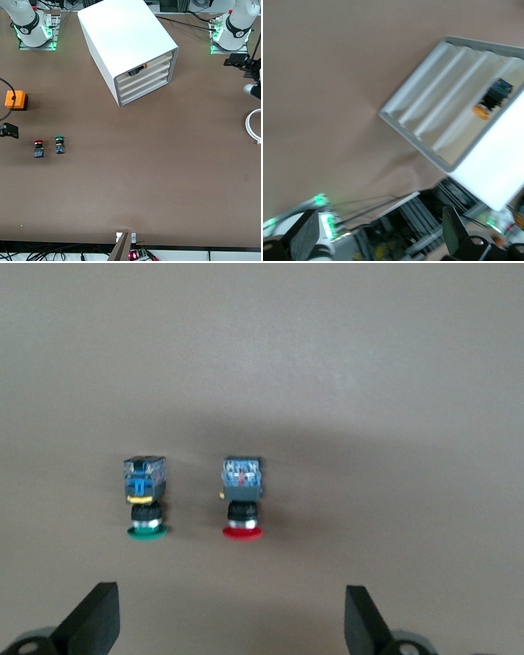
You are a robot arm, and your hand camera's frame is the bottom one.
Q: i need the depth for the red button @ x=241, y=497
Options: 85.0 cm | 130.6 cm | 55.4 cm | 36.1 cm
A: 36.1 cm
